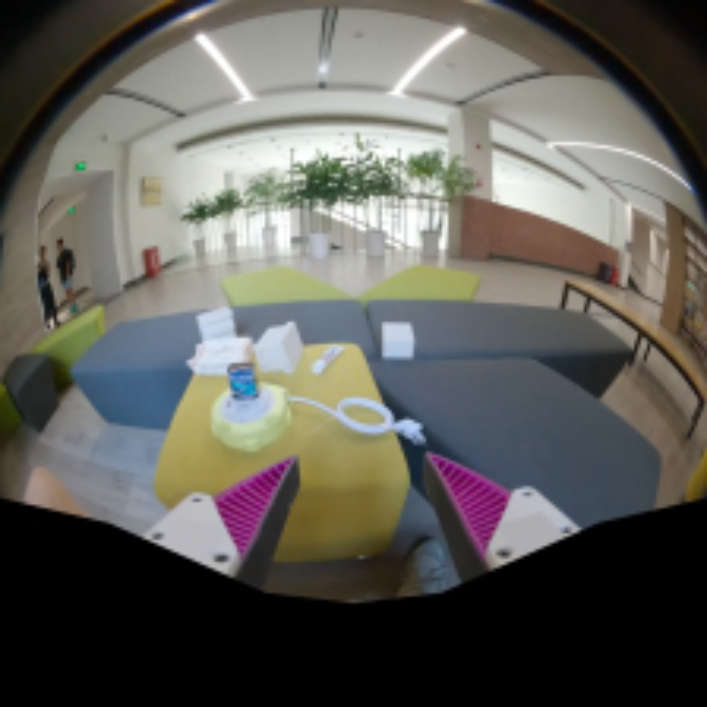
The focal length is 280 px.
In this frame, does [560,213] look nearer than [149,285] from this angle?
No

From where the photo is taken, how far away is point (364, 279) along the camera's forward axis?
9.936 feet

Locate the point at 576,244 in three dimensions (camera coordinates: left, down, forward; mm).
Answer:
(-5014, -2442, 4266)

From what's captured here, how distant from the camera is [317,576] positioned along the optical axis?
49.9 centimetres

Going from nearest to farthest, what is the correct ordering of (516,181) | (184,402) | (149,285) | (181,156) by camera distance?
(184,402), (149,285), (181,156), (516,181)

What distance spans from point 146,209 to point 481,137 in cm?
643.6

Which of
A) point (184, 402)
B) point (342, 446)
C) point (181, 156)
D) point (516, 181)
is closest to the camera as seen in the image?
point (342, 446)

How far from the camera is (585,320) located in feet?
3.283

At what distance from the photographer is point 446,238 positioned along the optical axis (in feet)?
14.698

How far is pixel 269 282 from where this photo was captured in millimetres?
1429

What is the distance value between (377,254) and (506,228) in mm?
2603

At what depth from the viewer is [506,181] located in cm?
497.7

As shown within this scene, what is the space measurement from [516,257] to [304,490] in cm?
562.8

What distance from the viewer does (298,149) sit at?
5.406 m

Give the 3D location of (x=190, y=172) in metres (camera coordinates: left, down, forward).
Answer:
(4.160, -4.611, 4.896)

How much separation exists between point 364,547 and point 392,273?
10.501 feet

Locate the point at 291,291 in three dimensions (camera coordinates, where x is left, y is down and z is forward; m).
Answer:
(0.295, -0.290, 1.273)

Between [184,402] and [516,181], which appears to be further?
[516,181]

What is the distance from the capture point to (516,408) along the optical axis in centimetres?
52.3

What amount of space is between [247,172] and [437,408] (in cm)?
801.7

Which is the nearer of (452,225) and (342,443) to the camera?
(342,443)

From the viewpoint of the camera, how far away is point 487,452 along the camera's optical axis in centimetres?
43.1

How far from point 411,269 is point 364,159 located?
2.814 meters
